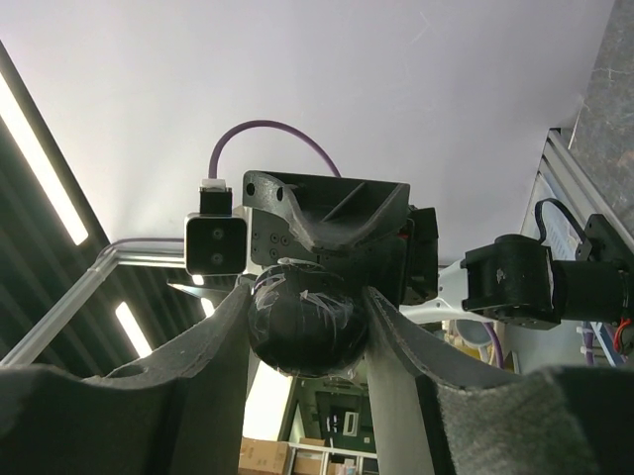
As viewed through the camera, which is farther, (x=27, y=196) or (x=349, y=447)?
(x=349, y=447)

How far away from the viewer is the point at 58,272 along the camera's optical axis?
90.25 inches

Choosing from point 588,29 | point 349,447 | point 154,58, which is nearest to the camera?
point 588,29

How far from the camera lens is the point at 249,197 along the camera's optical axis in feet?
0.77

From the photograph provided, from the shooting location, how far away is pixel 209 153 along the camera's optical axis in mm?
741

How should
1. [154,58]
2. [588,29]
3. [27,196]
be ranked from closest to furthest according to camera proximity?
1. [588,29]
2. [154,58]
3. [27,196]

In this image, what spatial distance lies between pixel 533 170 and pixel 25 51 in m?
0.91

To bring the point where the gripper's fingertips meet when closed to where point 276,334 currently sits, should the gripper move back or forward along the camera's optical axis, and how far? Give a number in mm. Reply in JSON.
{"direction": "back", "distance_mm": 28}

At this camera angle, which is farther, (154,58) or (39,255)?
(39,255)

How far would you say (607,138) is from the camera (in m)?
0.44

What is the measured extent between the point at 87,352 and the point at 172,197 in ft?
7.50

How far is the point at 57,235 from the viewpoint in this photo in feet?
7.45

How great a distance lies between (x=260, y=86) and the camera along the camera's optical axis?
643 millimetres

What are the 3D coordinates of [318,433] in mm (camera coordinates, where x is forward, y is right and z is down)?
(3949, 34, 2008)

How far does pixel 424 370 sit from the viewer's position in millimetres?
72

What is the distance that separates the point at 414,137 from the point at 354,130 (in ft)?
0.34

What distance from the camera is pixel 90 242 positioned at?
8.213 ft

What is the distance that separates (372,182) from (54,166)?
2.34 meters

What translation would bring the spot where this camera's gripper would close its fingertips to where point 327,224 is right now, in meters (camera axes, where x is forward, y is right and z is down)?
(0.016, 0.007, -0.027)

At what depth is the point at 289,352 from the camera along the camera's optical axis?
120 millimetres

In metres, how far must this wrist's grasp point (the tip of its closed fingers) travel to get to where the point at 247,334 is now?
0.03

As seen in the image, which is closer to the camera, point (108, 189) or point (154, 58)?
point (154, 58)

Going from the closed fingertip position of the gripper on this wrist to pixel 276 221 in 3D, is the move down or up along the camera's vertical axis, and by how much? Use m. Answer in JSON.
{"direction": "up", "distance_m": 0.031}

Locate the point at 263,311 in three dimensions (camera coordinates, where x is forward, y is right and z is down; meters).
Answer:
(0.126, -0.017, 0.024)

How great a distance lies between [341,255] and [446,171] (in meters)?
0.60

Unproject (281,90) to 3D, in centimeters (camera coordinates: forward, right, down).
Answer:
(64.2, -5.5, -24.6)

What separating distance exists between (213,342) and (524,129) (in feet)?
2.18
